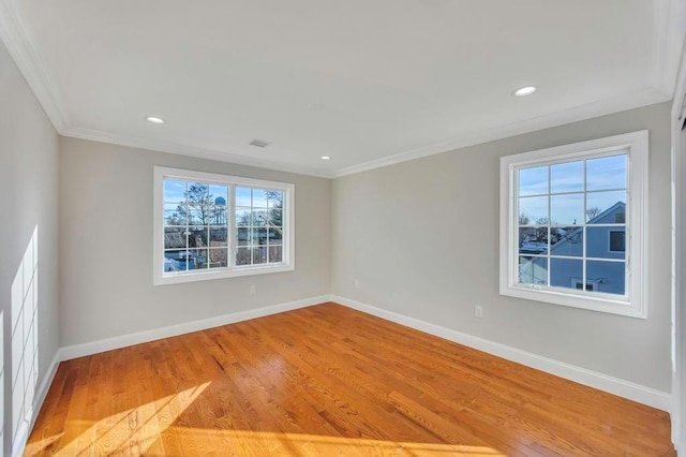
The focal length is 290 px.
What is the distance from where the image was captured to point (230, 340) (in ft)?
11.7

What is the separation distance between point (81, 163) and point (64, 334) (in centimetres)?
179

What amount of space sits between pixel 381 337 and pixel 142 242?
3.12 meters

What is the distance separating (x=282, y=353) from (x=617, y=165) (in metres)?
3.65

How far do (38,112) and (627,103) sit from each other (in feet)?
15.1

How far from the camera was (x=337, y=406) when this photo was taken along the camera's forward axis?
7.50ft

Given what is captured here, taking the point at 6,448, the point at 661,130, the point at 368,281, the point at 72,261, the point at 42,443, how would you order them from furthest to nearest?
the point at 368,281 → the point at 72,261 → the point at 661,130 → the point at 42,443 → the point at 6,448

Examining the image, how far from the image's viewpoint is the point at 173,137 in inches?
133

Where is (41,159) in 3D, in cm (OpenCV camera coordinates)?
(-241, -55, 233)

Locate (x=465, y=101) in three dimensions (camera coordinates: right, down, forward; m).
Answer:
(1.02, -1.05, 2.43)

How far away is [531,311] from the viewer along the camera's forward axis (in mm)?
2926

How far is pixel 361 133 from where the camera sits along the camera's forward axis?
10.6ft

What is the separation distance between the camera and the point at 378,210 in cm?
453

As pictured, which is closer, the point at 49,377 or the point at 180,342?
the point at 49,377

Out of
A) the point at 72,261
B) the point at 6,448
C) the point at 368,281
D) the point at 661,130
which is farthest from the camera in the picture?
the point at 368,281

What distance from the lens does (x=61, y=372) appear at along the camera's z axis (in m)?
2.75

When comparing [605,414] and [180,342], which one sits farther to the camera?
[180,342]

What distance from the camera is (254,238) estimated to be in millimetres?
4590

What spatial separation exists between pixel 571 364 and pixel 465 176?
2103 mm

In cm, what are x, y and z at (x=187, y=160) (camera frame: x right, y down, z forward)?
(-204, -89, 382)

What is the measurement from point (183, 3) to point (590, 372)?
3.91 m

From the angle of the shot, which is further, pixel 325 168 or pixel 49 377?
pixel 325 168

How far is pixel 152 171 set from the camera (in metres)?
3.55
